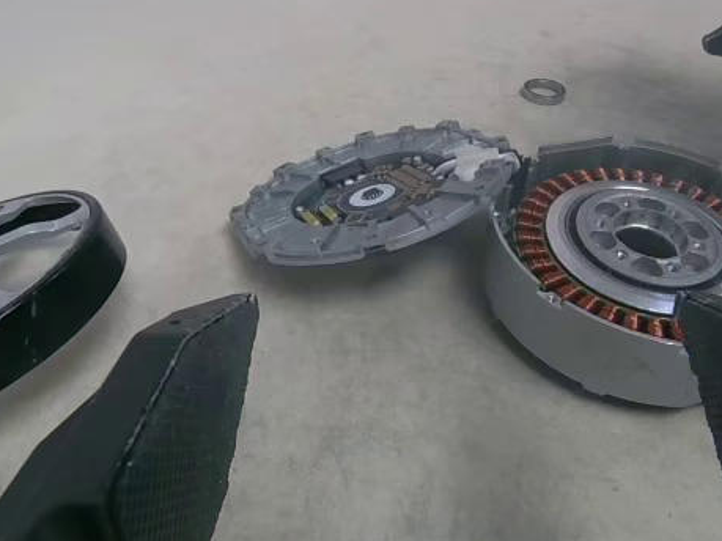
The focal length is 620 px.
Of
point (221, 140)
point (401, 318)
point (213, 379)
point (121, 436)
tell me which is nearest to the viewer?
point (121, 436)

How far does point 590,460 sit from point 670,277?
0.051 m

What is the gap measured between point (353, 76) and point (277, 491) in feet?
0.687

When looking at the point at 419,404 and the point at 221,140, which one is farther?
the point at 221,140

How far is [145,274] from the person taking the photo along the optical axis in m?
0.195

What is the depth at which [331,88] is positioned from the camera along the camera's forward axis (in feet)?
0.940

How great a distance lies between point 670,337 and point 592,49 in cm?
22.0

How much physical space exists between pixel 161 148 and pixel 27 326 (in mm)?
123

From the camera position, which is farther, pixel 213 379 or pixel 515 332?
pixel 515 332

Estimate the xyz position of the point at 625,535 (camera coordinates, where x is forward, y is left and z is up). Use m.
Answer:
(0.131, -0.057, -0.057)

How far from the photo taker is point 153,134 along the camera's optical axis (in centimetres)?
25.8

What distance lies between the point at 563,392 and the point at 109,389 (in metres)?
0.121

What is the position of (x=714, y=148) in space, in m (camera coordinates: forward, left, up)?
(0.244, -0.144, 0.050)

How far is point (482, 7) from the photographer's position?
0.365 m

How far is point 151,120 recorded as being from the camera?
26.7cm

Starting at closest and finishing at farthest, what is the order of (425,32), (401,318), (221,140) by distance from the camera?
(401,318) → (221,140) → (425,32)

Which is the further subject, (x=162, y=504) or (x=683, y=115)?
(x=683, y=115)

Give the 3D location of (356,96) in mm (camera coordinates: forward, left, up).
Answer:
(279, 2, 78)

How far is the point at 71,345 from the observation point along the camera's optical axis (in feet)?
0.573

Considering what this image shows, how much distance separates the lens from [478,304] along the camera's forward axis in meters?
0.183

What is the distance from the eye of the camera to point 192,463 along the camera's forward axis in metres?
0.075

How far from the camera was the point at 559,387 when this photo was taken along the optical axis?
6.27 inches

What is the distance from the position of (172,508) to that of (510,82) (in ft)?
0.865
